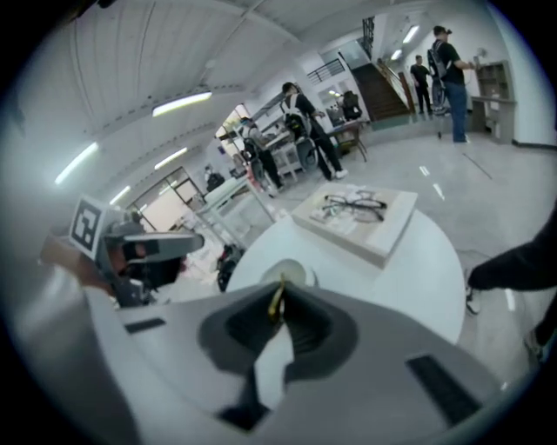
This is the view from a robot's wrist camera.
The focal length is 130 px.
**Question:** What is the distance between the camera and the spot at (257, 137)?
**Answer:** Around 2337 millimetres

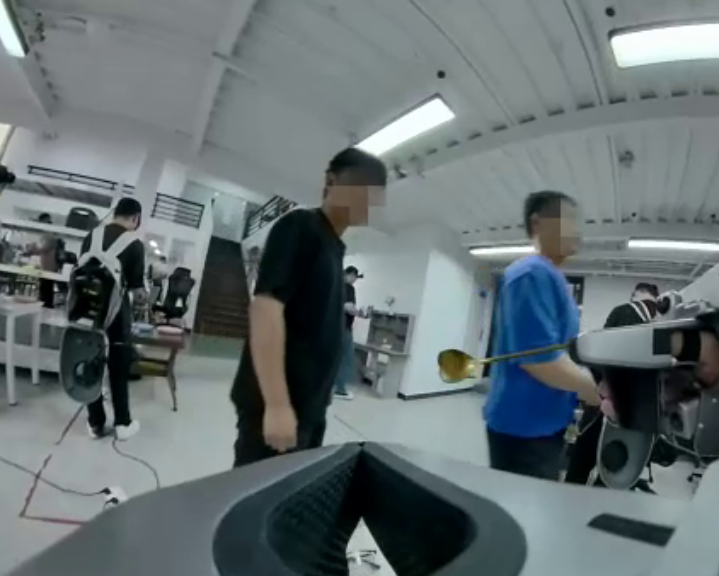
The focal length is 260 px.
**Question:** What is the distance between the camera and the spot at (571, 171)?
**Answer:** Around 2097 millimetres

